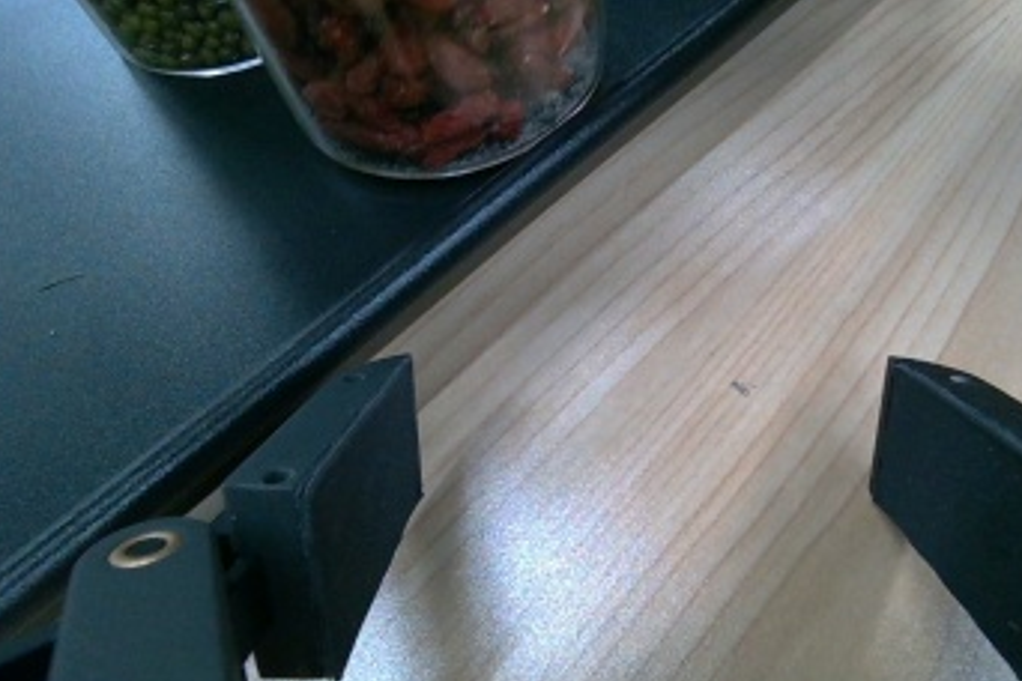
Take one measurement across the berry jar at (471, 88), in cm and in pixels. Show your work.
Real size ≈ 5.9 cm
Edge pixels: (279, 88), (593, 88)
Apparent size = 593 − 279 = 314 px
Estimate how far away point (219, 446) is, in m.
0.096
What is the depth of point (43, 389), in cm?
11.1
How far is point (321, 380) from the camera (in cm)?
10.3
